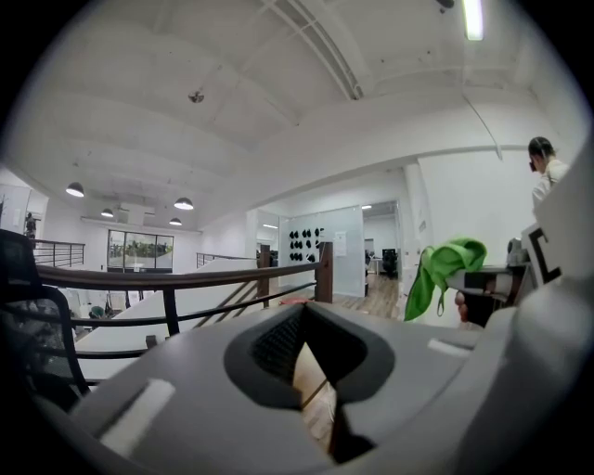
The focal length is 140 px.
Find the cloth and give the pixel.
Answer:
[445, 270]

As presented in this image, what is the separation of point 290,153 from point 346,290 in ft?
11.461

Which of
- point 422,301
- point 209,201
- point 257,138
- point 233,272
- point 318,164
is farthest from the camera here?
point 209,201

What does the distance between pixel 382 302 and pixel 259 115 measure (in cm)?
453.6

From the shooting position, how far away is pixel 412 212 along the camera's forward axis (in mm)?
2525

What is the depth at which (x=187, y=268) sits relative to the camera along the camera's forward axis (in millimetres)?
5156

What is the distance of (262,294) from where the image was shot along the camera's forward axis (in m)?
2.562

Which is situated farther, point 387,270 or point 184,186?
point 387,270

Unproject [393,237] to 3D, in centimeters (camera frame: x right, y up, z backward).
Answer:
(354.2, -10.0, -474.0)

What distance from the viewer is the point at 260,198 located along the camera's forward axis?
2678 millimetres

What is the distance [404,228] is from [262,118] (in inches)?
147.35

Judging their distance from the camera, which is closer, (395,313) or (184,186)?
(395,313)

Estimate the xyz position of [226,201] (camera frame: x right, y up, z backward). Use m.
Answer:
(-2.084, 0.961, -3.658)

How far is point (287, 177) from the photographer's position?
7.461 ft

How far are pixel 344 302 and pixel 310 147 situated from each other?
3163 millimetres

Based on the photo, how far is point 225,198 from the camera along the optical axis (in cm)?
377.6

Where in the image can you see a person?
(548, 172)

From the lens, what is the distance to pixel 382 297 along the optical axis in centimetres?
292.1

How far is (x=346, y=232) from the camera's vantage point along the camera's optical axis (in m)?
3.654
